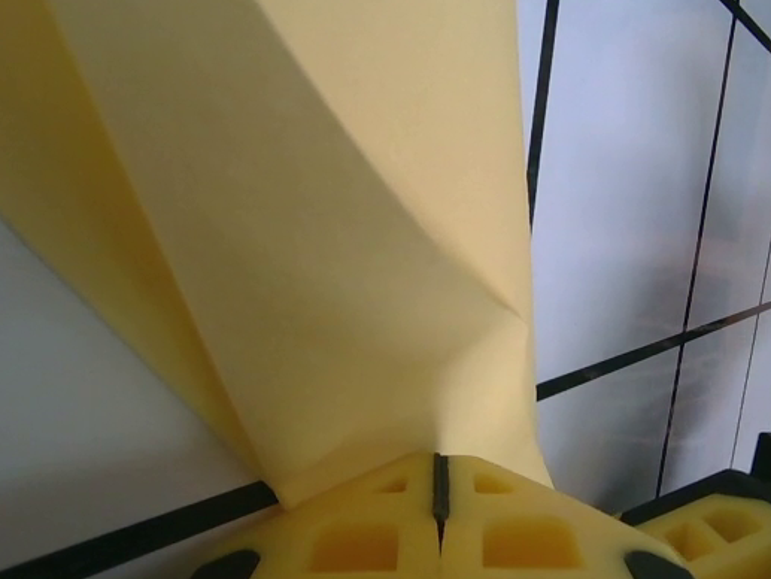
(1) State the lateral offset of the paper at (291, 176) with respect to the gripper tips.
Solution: left: 1.7 cm
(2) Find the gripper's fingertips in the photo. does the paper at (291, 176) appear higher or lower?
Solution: higher
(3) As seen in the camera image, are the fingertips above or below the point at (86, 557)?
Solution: above
